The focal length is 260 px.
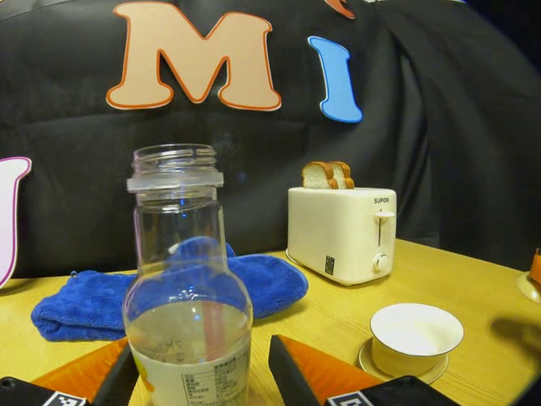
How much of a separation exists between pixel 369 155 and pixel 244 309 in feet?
2.030

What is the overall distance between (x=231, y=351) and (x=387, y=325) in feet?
0.504

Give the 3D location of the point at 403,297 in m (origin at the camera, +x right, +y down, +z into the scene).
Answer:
(0.198, 0.140, 0.310)

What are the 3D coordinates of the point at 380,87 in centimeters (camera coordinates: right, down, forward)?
(34.0, -38.1, 63.9)

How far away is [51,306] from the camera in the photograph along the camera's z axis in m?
0.170

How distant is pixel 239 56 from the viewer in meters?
0.459

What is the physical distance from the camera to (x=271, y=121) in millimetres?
503

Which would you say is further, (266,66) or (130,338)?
(266,66)

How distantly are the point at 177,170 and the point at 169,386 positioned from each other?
10.2 cm

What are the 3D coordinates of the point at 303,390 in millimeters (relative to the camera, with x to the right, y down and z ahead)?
(19, 84, 79)

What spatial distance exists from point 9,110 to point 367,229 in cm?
68.0

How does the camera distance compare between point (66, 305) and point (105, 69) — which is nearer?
point (66, 305)

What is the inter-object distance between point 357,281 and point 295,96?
1.411 feet

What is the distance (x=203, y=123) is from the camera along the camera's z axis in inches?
17.52

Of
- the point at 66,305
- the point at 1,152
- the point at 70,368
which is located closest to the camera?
the point at 70,368

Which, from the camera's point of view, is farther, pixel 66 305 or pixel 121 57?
pixel 121 57

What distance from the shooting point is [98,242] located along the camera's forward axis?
379 mm

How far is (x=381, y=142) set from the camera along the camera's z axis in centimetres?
63.7

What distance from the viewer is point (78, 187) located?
1.166ft

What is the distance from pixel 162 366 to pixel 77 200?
412 mm

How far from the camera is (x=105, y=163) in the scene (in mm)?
376

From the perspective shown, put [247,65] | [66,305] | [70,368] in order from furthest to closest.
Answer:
[247,65] > [66,305] > [70,368]

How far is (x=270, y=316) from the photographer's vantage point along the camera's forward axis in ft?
0.854
